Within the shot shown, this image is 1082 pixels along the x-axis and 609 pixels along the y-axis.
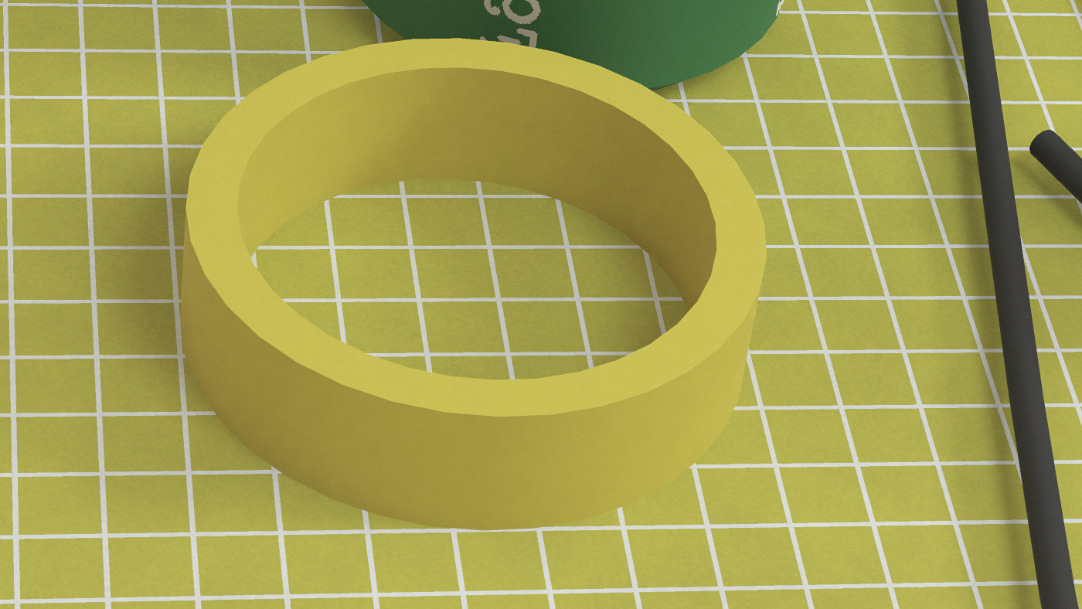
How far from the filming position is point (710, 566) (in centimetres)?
52.8

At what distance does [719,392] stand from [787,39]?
0.112 meters

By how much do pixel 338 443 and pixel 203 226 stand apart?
0.042m

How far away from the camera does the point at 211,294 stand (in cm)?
53.0

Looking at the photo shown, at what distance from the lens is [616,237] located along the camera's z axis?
0.584m

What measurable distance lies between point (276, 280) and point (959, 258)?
11.7 cm

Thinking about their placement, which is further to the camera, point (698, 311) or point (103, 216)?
point (103, 216)

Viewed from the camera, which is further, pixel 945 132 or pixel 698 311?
pixel 945 132

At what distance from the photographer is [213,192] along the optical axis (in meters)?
0.544

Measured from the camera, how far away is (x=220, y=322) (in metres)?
0.529

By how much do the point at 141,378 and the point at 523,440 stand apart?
67mm

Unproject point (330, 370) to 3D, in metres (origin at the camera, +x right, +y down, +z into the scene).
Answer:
(-0.031, 0.010, 0.517)

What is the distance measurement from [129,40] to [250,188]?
65mm

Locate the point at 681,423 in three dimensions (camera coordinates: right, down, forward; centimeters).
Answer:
(2.2, 1.8, 53.3)

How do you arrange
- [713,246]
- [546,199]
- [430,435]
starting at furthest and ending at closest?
1. [546,199]
2. [713,246]
3. [430,435]

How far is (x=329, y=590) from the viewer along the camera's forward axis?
20.32 inches

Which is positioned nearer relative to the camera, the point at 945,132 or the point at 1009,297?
the point at 1009,297

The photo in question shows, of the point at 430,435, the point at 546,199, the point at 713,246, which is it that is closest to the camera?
the point at 430,435

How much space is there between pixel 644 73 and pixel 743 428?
0.080 m

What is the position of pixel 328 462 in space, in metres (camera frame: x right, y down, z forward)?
(-0.032, 0.024, 0.526)

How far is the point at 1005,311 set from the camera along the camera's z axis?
0.570 metres

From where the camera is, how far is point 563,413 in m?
0.515

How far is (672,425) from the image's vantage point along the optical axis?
0.531 metres
